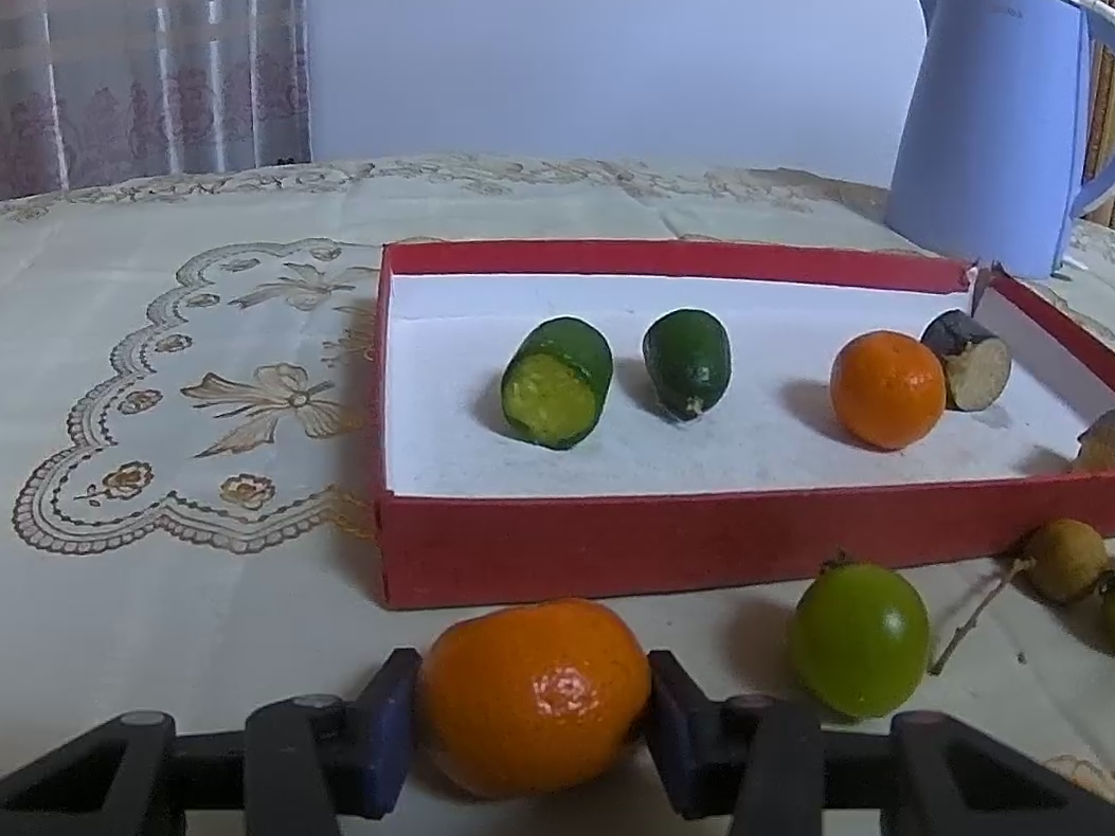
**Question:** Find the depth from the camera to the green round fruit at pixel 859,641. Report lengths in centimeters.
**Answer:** 15.6

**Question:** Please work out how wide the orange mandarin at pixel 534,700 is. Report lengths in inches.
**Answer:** 1.6

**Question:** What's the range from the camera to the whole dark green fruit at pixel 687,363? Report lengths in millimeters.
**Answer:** 264

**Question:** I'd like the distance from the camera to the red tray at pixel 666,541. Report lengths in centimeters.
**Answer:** 18.6

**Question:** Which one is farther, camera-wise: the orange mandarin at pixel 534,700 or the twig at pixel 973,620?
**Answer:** twig

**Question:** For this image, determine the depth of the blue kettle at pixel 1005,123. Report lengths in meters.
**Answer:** 0.454

